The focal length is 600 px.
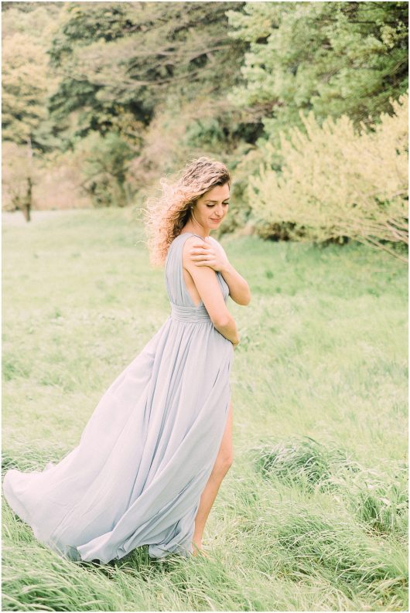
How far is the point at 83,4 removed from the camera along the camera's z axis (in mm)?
17281

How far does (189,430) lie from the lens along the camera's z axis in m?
2.60

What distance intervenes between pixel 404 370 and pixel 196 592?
3.52 metres

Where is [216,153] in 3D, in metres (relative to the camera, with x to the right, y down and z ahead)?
(0.32, -4.06, 15.93)

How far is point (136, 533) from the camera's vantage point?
2607mm

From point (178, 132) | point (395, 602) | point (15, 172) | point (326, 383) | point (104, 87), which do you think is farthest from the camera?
point (15, 172)

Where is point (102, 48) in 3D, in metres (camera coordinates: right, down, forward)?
(-2.83, -7.13, 16.61)

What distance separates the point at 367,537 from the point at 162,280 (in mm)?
8219

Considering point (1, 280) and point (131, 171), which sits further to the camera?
point (131, 171)

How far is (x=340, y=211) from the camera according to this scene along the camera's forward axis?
8.27 meters

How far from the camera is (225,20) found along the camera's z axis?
50.2 ft

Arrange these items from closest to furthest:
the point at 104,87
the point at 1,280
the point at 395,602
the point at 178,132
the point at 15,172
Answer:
the point at 395,602, the point at 1,280, the point at 178,132, the point at 104,87, the point at 15,172

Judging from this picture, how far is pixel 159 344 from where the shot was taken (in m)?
2.77

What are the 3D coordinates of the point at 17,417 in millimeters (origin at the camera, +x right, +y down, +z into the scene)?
(-1454, 858, 4664)

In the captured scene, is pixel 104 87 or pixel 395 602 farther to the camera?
pixel 104 87

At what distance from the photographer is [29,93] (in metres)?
22.1

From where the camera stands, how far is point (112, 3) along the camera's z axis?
1703cm

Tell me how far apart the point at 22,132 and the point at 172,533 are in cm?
2359

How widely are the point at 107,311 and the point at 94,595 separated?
5980mm

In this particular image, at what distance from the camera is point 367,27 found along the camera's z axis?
989cm

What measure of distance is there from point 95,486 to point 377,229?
7024 mm

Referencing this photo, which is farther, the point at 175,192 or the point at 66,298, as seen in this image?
the point at 66,298

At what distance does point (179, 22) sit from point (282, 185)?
28.8 feet
